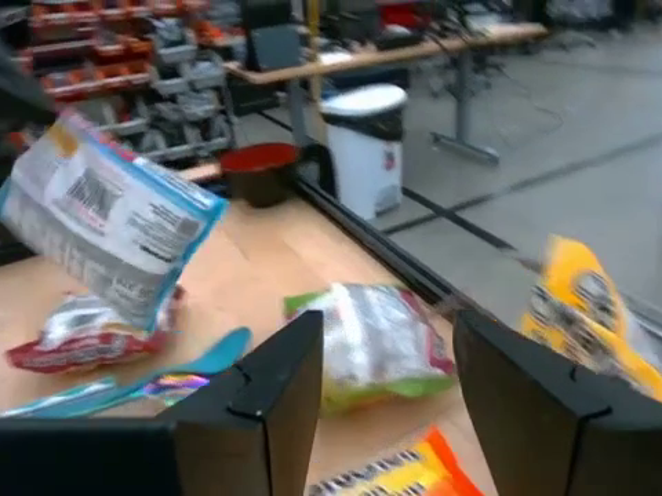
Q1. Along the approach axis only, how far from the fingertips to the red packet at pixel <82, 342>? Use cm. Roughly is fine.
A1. About 21 cm.

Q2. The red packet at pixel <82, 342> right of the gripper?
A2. No.

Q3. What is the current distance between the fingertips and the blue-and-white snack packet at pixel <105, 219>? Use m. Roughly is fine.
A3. About 0.23 m.

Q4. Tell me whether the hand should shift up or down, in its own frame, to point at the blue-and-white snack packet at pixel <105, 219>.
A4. Down.

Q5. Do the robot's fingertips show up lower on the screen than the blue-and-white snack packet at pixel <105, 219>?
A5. Yes.

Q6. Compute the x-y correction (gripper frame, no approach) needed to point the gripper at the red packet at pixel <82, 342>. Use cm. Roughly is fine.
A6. Left: 22 cm, then down: 14 cm.

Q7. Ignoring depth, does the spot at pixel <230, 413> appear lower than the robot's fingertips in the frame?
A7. Yes.

